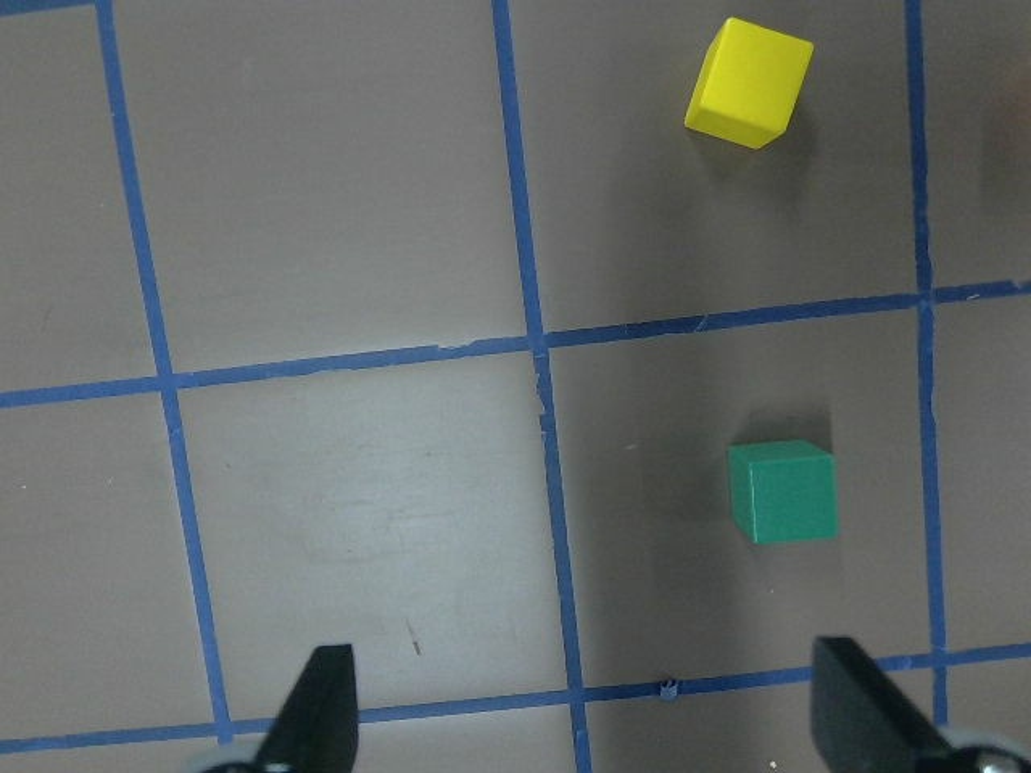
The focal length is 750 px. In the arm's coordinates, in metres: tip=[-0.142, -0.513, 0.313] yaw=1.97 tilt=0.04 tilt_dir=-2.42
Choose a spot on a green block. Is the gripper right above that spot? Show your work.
Green block: pixel (782, 482)
Going straight down, the gripper lands at: (549, 441)
Gap right in the image ≈ 0.130 m
Gap up in the image ≈ -0.019 m
Image right, in the arm's axes = (cos(yaw), sin(yaw)) = (cos(1.97), sin(1.97)) = (-0.389, 0.921)
Image up, in the arm's axes = (-sin(yaw), cos(yaw)) = (-0.921, -0.389)
Move = gap right × image right + gap up × image up = 0.130 × (-0.389, 0.921) + (-0.019) × (-0.921, -0.389) = (-0.033, 0.127) m
Goal = tip + move = (-0.142, -0.513) + (-0.033, 0.127) = (-0.175, -0.386) m
Distance to move = √((-0.033)² + 0.127²) = 0.131 m
Lined up (within 0.02 m)? 0.131 ≥ 0.02, so no
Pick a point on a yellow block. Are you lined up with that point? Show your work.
Yellow block: pixel (753, 71)
Going straight down, the gripper lands at: (549, 441)
Gap right in the image ≈ 0.112 m
Gap up in the image ≈ 0.206 m
Image right, in the arm's axes = (cos(yaw), sin(yaw)) = (cos(1.97), sin(1.97)) = (-0.389, 0.921)
Image up, in the arm's axes = (-sin(yaw), cos(yaw)) = (-0.921, -0.389)
Move = gap right × image right + gap up × image up = 0.112 × (-0.389, 0.921) + 0.206 × (-0.921, -0.389) = (-0.233, 0.023) m
Goal = tip + move = (-0.142, -0.513) + (-0.233, 0.023) = (-0.375, -0.490) m
Distance to move = √((-0.233)² + 0.023²) = 0.234 m
Lined up (within 0.02 m)? 0.234 ≥ 0.02, so no
